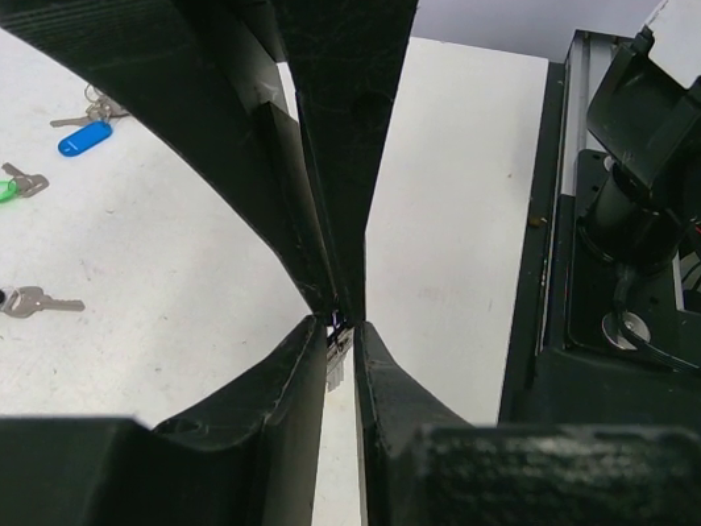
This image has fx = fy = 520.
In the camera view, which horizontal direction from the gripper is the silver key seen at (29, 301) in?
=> Left
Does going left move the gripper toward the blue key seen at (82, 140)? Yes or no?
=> Yes
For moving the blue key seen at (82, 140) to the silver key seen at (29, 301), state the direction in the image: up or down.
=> Down
